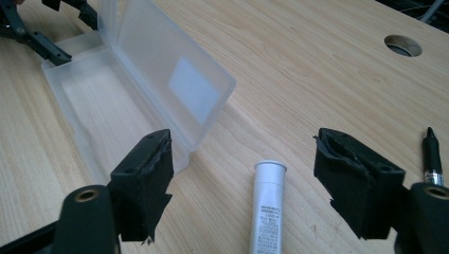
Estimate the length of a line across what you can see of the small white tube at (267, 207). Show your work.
Real size ≈ 2.0 cm
Edge pixels: (253, 206), (281, 208)
Size in the image = √((281 − 253)² + (208 − 206)²) = 28 px
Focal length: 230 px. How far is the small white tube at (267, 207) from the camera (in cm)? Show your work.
Depth = focal length × real size ÷ size in the image = 230 × 2.0 ÷ 28 = 16.4 cm
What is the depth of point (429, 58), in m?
0.307
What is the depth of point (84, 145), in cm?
21.0
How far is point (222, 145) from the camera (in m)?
0.217
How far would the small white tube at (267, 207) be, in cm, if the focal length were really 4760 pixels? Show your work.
Depth = focal length × real size ÷ size in the image = 4760 × 2.0 ÷ 28 = 340.0 cm
